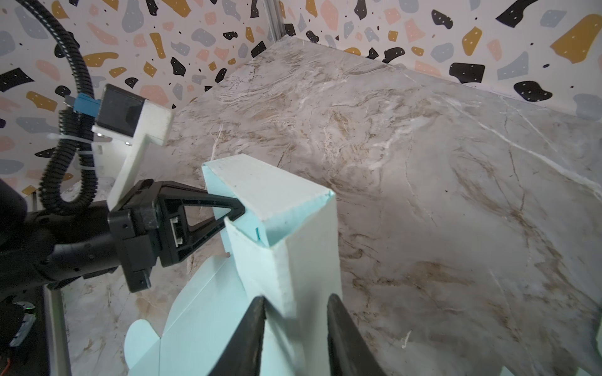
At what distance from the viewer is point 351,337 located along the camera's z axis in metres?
0.068

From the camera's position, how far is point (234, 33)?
0.601 meters

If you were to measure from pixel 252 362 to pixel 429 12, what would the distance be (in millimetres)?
536

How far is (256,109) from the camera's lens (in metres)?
0.472

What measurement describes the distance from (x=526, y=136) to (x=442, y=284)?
254 millimetres

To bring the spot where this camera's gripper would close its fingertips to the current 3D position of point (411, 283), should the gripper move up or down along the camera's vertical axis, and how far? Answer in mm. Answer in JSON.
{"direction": "down", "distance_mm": 53}

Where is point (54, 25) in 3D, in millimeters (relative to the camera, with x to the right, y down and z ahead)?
(-180, -112, 158)

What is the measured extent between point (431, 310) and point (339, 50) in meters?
0.542

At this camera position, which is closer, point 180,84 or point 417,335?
point 417,335

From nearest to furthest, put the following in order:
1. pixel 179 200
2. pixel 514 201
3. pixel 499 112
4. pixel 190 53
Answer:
pixel 179 200
pixel 514 201
pixel 499 112
pixel 190 53

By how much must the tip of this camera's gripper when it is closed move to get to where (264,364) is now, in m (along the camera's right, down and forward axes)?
(-0.016, 0.043, 0.024)

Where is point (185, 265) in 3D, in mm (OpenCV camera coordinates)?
(-159, 108, 305)

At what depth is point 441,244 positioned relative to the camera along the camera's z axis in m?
0.253

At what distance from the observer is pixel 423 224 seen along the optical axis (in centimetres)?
27.0

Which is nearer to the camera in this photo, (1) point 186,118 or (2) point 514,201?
(2) point 514,201

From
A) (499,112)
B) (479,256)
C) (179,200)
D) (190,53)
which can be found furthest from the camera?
(190,53)

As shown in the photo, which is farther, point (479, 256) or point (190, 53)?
point (190, 53)

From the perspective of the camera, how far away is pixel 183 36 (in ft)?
1.728

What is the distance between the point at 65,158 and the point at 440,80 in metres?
0.540

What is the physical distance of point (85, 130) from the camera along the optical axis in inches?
6.45

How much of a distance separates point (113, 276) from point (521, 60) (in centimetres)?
71.2

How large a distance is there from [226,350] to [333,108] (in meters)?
0.417

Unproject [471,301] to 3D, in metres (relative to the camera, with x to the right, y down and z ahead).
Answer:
(0.182, 0.113, 0.219)

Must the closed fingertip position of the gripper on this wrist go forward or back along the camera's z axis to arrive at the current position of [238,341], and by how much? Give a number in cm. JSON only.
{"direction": "back", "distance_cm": 2.7}

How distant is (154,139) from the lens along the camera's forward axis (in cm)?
17.4

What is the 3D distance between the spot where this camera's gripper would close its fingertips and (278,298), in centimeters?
1.4

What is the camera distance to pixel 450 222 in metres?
0.264
